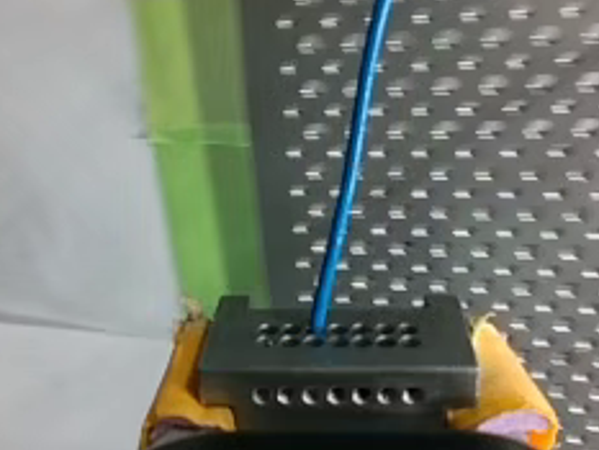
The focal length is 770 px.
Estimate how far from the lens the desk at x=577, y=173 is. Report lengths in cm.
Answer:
34.5 cm
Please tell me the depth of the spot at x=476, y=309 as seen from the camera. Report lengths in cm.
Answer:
38.4 cm
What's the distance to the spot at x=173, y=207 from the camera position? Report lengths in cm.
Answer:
40.0 cm
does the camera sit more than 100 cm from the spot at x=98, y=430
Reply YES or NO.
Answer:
NO
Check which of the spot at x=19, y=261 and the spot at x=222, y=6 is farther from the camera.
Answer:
The spot at x=19, y=261
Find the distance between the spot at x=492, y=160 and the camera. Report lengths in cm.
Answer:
34.8 cm
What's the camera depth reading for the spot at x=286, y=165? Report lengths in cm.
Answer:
37.4 cm
